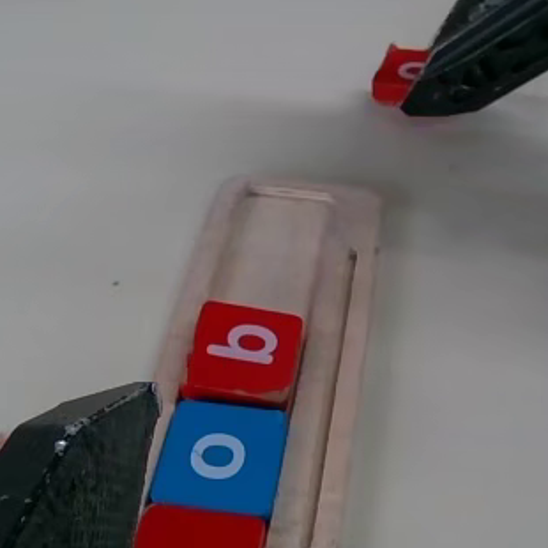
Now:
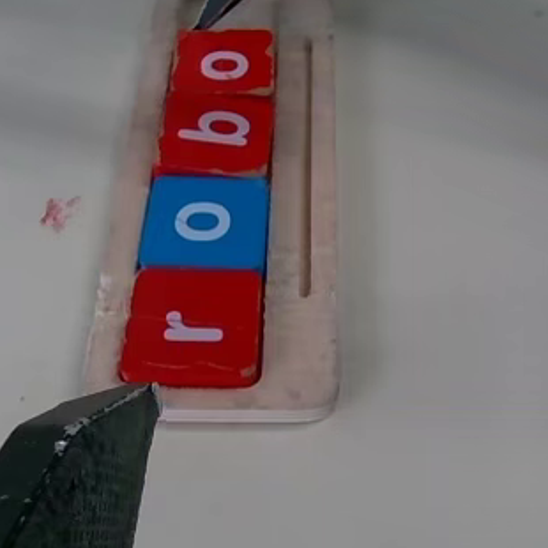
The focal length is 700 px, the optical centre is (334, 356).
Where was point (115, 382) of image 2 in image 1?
out of view
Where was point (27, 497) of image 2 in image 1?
on the gripper
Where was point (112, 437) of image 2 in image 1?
on the gripper
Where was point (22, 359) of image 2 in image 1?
out of view
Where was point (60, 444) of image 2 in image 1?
on the gripper
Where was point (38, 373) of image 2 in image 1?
out of view
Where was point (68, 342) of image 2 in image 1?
out of view
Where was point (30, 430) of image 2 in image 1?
on the gripper
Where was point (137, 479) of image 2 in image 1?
on the gripper
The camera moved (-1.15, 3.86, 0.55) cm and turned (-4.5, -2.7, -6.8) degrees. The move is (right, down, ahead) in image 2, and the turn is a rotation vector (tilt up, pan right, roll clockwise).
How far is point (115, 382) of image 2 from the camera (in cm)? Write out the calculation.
In image 1: out of view, so can't triangulate
Estimated depth ≈ 16.4 cm
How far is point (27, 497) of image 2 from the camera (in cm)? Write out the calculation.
In image 1: it moves with the camera, so can't triangulate
Estimated depth ≈ 6.4 cm
